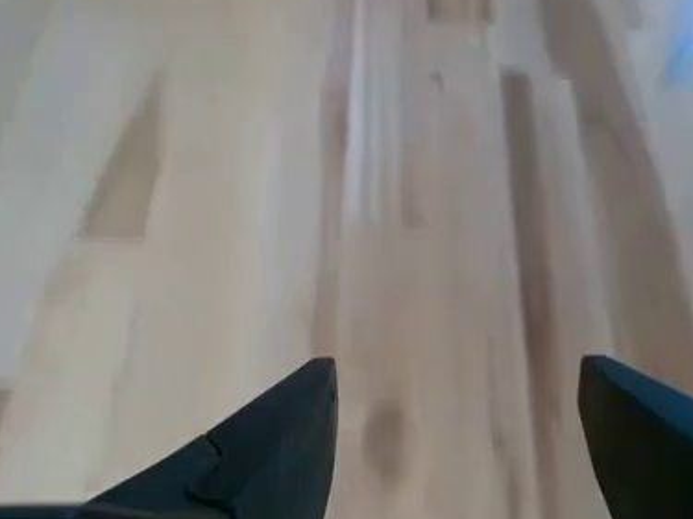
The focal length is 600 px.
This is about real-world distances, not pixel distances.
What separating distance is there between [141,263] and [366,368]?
11.8 cm

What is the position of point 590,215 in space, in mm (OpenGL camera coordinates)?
(130, 24, -307)

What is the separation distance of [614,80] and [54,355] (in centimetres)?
33.9

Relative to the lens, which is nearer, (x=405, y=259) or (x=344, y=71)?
(x=405, y=259)

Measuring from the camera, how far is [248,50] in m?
0.361

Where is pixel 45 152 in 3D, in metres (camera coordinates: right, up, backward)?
(-0.152, 0.054, -0.323)

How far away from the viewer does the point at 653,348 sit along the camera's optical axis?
0.270 metres

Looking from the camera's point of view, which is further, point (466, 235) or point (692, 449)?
point (466, 235)

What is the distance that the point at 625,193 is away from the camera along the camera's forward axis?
1.033 feet

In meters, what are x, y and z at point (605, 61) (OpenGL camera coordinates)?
(0.163, 0.125, -0.364)

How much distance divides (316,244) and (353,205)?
2.9 cm

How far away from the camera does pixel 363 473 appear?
0.800ft

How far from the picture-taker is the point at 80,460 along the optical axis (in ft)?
0.813

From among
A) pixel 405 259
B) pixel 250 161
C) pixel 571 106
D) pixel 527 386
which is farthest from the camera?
pixel 571 106

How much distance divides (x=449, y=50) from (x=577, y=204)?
127 millimetres

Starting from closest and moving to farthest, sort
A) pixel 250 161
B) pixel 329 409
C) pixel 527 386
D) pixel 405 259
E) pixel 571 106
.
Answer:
1. pixel 329 409
2. pixel 527 386
3. pixel 405 259
4. pixel 250 161
5. pixel 571 106

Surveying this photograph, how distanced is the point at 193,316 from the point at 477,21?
0.255 meters

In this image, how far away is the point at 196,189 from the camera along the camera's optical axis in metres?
0.313

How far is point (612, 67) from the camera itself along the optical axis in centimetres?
36.1

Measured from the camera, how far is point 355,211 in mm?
307

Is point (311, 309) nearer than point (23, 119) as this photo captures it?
Yes

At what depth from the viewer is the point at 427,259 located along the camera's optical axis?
0.294 meters

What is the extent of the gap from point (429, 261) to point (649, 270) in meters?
0.114
